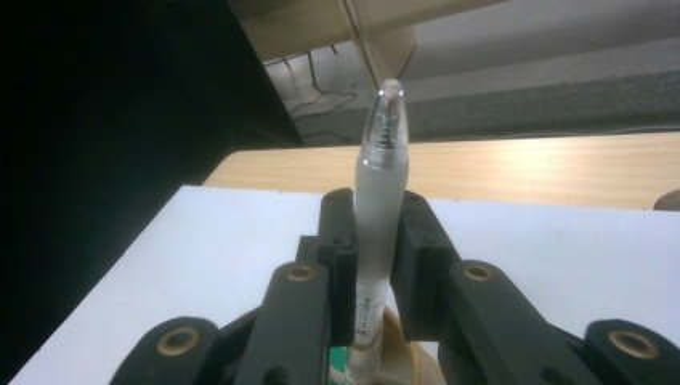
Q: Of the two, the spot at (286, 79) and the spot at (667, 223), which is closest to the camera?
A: Pretty sure it's the spot at (667, 223).
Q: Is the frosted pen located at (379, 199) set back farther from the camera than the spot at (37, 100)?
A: No.
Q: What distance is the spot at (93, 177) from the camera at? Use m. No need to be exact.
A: The camera is 1.04 m from the spot at (93, 177).
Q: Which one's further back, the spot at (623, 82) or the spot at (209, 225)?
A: The farther one is the spot at (623, 82).
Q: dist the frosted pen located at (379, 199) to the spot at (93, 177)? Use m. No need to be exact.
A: My estimate is 1.21 m.
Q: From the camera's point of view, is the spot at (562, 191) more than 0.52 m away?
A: No.
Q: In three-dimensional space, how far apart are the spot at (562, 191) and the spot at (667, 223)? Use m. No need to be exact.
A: The distance is about 0.07 m.
